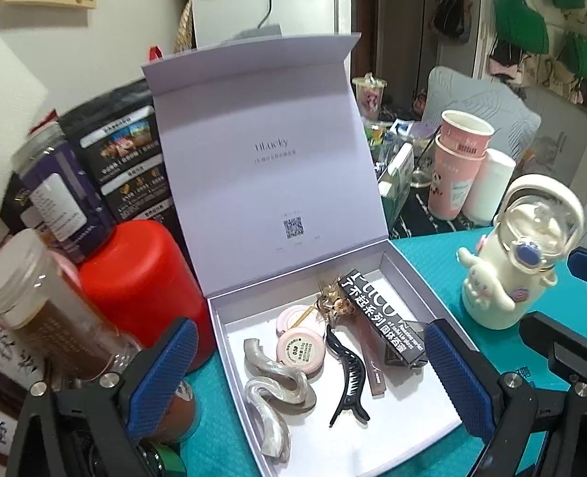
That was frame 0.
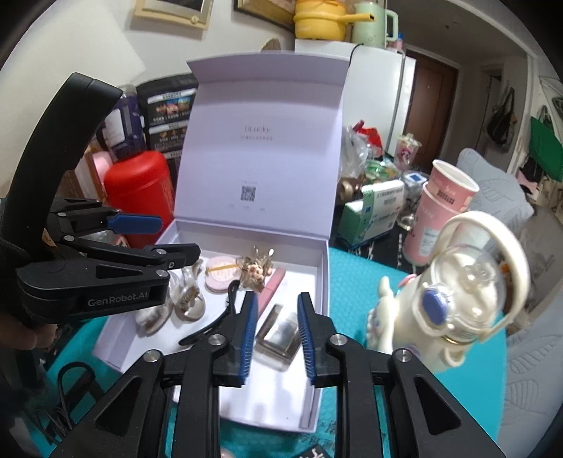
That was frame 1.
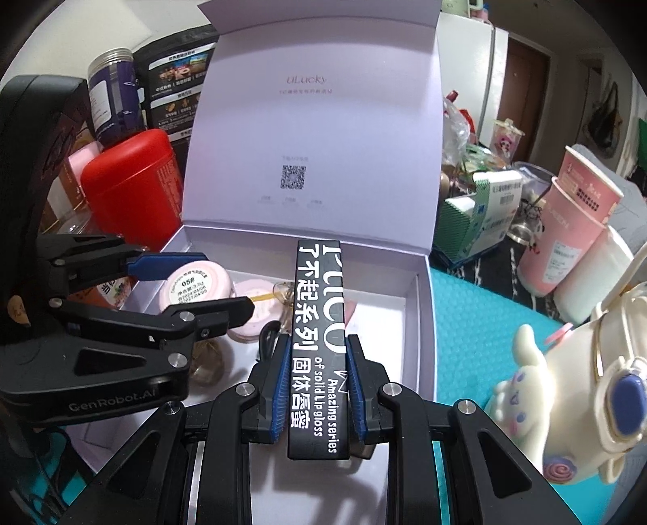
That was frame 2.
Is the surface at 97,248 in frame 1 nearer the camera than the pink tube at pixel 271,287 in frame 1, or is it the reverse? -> The surface at 97,248 in frame 1
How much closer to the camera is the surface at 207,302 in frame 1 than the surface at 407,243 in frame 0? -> 5.3 inches
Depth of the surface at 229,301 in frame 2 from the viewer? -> Around 4.8 inches
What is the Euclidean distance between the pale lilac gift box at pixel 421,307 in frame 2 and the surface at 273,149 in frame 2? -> Around 6.5 inches
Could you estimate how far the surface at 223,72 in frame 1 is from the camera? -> Around 9.4 inches
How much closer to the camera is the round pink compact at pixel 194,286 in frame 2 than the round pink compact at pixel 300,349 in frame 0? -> 5.3 inches
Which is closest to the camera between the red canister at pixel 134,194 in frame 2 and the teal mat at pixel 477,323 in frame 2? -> The red canister
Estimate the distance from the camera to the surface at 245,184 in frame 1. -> Around 10.7 inches
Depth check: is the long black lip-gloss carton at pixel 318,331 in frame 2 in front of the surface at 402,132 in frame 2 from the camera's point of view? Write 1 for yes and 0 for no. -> 1
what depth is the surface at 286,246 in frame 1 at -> Around 11.3 inches
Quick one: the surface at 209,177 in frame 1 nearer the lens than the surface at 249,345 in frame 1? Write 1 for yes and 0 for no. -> 0
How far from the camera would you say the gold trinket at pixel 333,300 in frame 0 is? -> Around 12.0 inches
